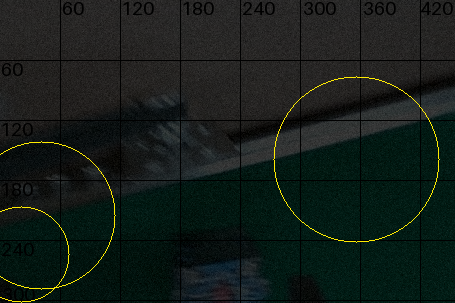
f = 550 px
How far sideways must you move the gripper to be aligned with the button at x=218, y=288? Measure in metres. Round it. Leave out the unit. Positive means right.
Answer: +0.02
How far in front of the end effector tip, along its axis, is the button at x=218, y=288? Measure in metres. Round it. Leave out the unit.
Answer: 0.05
